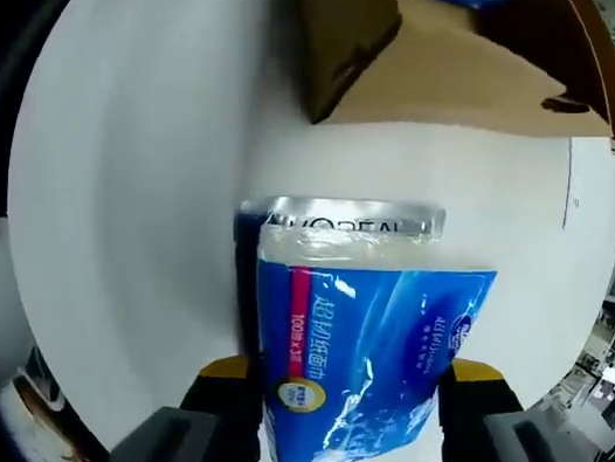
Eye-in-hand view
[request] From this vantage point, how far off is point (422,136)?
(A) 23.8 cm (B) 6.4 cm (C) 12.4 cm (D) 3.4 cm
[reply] C
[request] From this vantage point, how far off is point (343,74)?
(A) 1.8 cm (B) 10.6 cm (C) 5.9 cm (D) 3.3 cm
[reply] C
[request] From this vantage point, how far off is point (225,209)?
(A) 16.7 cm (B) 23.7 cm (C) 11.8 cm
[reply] C
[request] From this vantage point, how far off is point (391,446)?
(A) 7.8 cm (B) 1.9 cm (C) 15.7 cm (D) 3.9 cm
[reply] A
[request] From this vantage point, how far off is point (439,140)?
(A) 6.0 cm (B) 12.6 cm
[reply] B
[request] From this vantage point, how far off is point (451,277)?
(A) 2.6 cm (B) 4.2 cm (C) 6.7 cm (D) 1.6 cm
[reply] C
